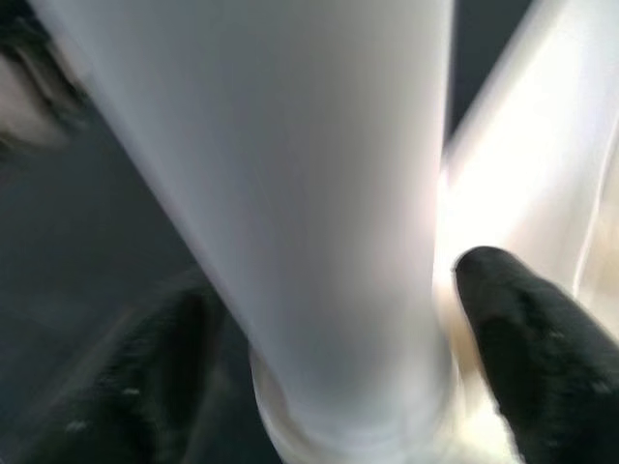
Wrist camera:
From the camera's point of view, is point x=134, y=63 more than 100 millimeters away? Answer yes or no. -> No.
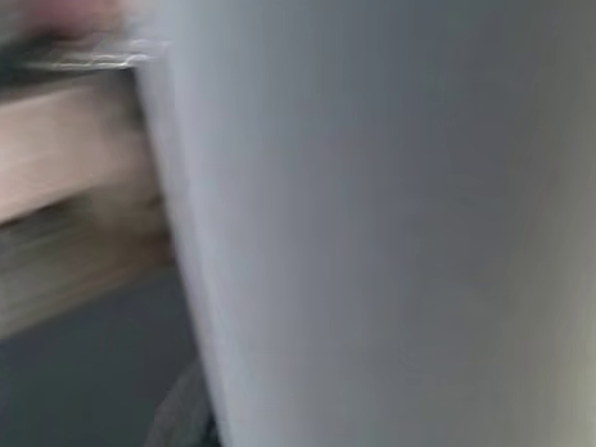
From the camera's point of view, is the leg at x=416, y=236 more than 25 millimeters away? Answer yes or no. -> Yes.
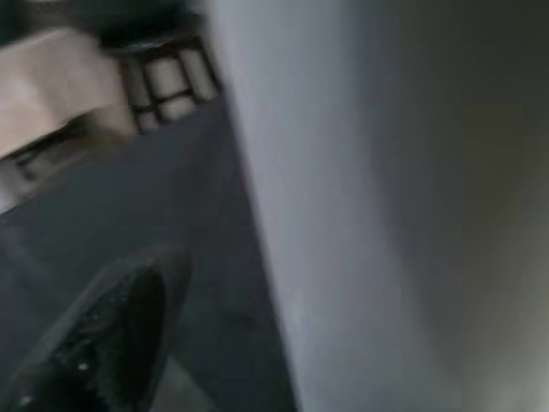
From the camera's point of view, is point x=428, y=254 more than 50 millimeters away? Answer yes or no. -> Yes.
